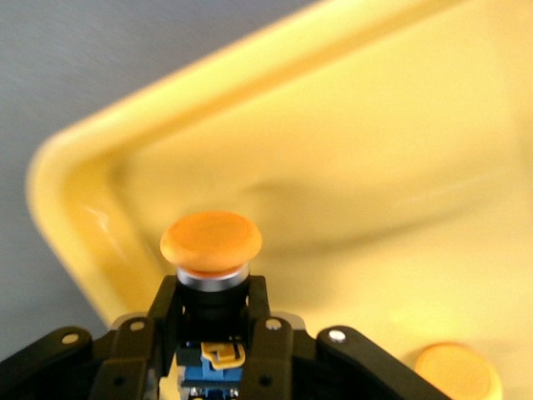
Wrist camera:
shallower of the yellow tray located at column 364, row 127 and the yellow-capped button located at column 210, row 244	yellow-capped button
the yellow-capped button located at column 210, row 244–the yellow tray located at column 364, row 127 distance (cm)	9
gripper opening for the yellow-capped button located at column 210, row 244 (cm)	4
